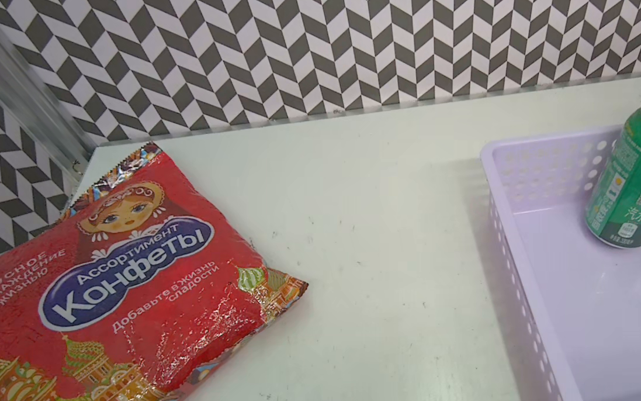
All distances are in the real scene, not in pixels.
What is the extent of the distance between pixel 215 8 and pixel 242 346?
344mm

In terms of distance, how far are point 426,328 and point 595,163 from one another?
22.0cm

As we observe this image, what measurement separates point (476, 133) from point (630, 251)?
22.6 centimetres

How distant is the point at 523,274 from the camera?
23.9cm

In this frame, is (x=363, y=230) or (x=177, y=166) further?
(x=177, y=166)

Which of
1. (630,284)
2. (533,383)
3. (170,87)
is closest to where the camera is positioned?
(533,383)

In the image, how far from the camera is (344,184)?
459 millimetres

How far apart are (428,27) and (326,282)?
1.050ft

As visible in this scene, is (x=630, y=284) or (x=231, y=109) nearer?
(x=630, y=284)

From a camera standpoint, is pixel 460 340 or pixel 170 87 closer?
pixel 460 340

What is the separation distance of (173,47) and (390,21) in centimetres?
24.7

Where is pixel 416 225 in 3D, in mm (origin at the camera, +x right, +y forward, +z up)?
(99, 392, -25)

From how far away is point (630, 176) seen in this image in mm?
269

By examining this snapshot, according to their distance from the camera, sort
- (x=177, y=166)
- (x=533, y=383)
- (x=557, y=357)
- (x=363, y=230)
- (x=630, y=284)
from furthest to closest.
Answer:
(x=177, y=166) > (x=363, y=230) > (x=630, y=284) > (x=533, y=383) > (x=557, y=357)

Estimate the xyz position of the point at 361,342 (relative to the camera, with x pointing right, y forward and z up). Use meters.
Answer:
(0.035, 0.322, -0.112)

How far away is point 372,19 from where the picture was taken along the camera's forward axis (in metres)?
0.490

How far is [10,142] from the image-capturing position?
536 mm

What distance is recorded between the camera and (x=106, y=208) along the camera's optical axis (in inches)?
17.97

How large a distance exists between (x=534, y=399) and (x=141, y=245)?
0.354m

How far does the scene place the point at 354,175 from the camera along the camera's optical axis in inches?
18.36

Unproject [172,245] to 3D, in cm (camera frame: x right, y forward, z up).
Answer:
(-12.1, 38.9, -4.1)

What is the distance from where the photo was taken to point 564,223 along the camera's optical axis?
34.6cm

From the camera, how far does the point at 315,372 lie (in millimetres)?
316
